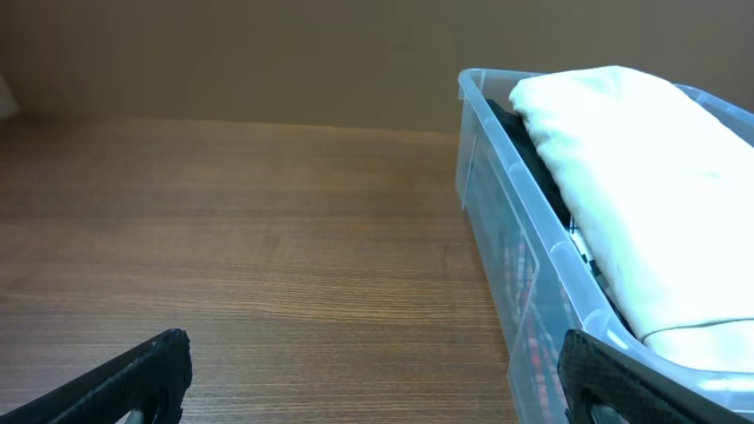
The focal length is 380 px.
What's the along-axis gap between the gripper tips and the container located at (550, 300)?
9.8 cm from the fingertips.
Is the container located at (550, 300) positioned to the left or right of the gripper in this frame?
I'm going with right.
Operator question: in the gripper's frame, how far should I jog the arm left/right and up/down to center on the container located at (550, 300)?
Move 9.6 cm right and 6.5 cm down.
